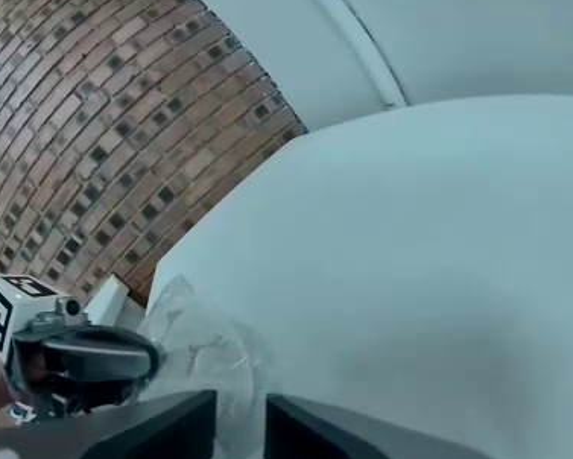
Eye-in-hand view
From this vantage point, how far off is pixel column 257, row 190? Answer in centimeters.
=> 52.2 centimeters.
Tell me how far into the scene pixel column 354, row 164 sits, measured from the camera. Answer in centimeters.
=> 31.9 centimeters.
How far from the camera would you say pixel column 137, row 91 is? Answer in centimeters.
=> 58.9 centimeters.
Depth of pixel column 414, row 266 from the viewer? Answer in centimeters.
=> 14.2 centimeters.
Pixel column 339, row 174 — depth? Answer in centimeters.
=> 32.5 centimeters.
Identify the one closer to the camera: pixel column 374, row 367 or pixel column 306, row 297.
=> Pixel column 374, row 367.
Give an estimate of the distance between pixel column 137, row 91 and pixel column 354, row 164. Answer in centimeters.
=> 69.1 centimeters.
